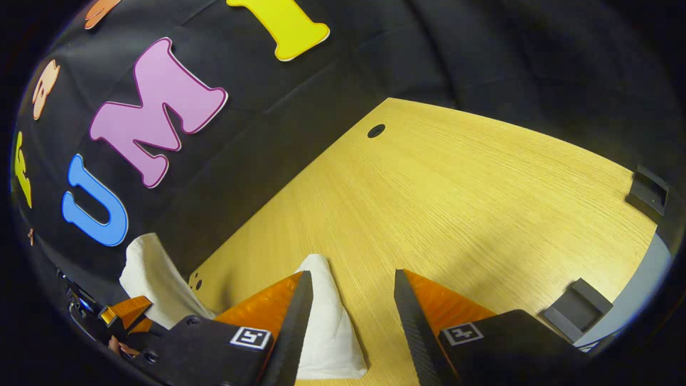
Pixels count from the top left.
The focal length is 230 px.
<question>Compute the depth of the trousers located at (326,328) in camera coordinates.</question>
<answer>23.6 cm</answer>
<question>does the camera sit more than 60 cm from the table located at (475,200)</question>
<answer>nope</answer>
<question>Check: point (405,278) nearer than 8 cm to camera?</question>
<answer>nope</answer>
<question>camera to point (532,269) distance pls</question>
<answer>15.6 cm</answer>
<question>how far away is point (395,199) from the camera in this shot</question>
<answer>36.0 cm</answer>
